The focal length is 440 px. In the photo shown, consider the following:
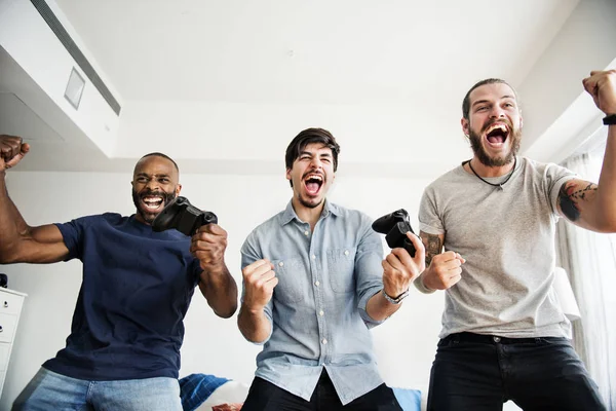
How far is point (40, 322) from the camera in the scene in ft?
12.4

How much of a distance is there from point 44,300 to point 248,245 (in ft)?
9.84

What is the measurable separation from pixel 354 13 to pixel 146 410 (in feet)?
8.54

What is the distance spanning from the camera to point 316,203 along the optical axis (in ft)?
5.77

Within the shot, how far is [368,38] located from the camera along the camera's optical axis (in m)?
3.17

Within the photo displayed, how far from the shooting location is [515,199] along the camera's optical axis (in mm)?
1503

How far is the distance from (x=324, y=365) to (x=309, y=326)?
0.46 ft

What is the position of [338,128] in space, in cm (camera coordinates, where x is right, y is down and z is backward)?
(27, -68, -391)

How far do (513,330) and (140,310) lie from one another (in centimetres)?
129

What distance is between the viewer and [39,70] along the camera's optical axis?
108 inches

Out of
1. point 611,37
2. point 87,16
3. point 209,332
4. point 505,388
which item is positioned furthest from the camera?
point 209,332

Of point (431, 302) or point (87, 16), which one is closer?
point (87, 16)

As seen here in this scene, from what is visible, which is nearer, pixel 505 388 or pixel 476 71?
pixel 505 388

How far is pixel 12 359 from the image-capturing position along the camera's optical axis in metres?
3.68

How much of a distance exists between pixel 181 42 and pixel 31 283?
2.49 m

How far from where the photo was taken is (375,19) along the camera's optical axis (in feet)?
9.80

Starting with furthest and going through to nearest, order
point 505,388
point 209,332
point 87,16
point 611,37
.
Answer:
point 209,332
point 87,16
point 611,37
point 505,388

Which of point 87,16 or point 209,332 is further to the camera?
point 209,332

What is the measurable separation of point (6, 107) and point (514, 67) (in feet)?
12.4

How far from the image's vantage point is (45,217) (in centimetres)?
405

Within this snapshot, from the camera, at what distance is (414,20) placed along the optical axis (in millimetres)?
2994

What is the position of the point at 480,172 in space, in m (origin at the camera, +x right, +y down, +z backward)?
(0.64, -0.12, -1.61)

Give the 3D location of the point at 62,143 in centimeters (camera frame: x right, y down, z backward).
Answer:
(-199, -50, -355)
